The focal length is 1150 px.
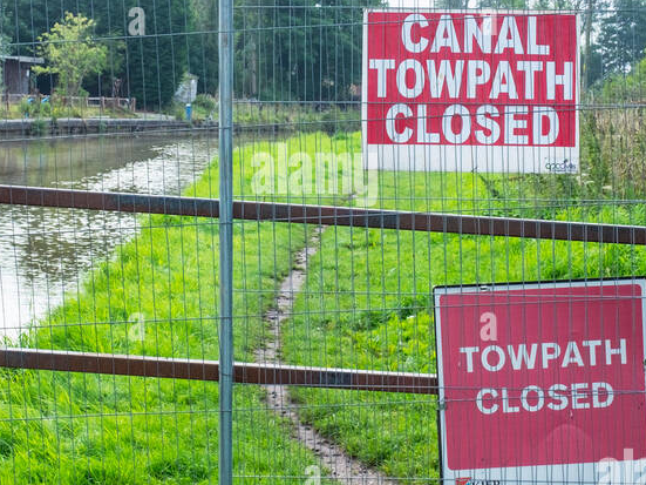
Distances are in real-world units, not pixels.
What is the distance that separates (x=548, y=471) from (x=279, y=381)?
105cm

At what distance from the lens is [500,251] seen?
5.00m

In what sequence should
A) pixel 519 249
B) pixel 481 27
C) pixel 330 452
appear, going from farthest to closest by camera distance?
pixel 330 452
pixel 519 249
pixel 481 27

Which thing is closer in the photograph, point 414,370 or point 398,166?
point 398,166

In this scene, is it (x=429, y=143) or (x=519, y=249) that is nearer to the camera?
(x=429, y=143)

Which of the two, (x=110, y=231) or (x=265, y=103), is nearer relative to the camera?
(x=265, y=103)

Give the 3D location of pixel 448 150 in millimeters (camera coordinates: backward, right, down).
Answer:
(-4039, 439, -321)

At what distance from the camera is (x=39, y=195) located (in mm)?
4248

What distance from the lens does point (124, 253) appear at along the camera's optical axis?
6.25 meters

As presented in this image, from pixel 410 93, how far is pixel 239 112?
62cm

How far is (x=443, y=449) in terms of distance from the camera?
4.28 metres

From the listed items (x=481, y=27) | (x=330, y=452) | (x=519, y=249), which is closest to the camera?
(x=481, y=27)

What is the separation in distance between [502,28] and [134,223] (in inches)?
74.4

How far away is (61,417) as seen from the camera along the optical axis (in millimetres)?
5242

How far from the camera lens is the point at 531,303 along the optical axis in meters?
4.28

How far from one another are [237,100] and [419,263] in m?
2.18

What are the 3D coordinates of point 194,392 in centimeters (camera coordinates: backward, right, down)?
(-728, -81, 95)

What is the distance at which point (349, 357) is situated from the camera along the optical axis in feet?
22.4

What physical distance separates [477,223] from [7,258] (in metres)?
2.77

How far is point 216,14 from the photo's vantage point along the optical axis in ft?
13.7

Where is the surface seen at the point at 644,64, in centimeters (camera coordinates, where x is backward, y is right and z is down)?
(-410, 114, -63)

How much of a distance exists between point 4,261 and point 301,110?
2415 mm

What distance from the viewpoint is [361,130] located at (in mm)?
4075
